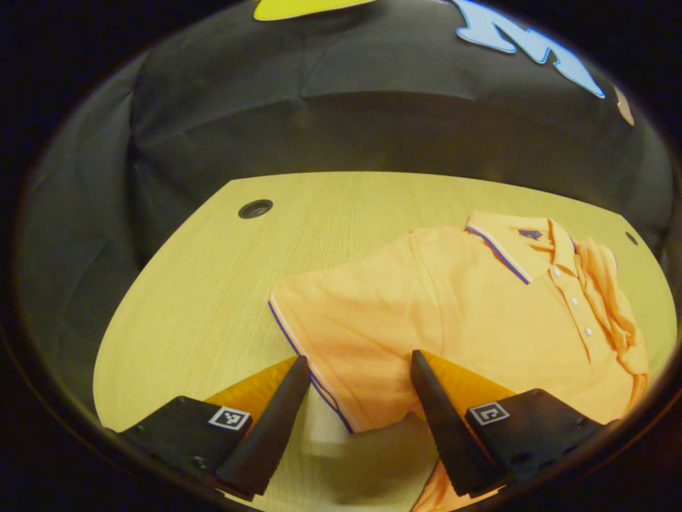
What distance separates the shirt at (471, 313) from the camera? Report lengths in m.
0.161

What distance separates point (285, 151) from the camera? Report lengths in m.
0.404

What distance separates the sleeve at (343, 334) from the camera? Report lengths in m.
0.157

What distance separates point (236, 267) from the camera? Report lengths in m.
0.227

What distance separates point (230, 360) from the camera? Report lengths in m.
0.144

